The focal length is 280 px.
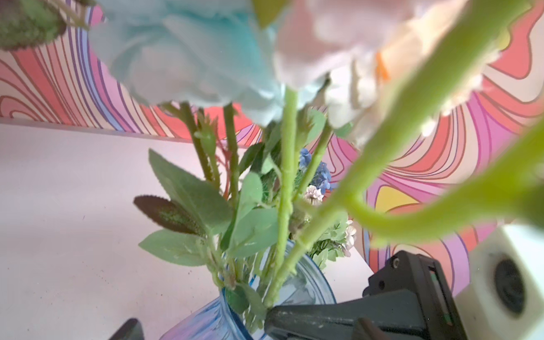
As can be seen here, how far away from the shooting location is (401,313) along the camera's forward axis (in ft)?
0.496

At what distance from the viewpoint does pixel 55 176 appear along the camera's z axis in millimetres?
392

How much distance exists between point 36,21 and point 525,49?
77.9cm

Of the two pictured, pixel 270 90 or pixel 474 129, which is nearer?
pixel 270 90

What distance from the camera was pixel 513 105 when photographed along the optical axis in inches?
23.68

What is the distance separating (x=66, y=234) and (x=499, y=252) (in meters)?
0.434

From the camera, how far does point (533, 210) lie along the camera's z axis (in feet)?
0.169

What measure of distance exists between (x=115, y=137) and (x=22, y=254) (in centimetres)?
27.3

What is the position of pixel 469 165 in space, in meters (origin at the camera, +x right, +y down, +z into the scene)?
(0.425, -0.008, 0.646)

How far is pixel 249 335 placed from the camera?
16.4 cm

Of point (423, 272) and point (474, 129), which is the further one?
point (474, 129)

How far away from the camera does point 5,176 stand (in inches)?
13.74

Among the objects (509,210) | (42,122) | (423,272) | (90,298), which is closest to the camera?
(509,210)

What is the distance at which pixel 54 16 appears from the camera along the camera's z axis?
0.293 ft

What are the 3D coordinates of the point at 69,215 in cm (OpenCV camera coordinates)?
(-28.6, 6.1, 36.4)

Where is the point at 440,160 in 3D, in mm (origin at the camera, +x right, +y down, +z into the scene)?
(386, -18, 682)

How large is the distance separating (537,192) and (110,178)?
1.677 feet

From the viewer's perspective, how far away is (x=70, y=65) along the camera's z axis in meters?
0.443

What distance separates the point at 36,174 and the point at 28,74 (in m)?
0.161

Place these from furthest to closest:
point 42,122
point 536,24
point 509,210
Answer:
1. point 536,24
2. point 42,122
3. point 509,210

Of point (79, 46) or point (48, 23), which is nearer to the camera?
point (48, 23)

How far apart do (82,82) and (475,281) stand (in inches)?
22.87

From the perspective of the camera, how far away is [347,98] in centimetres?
9.3
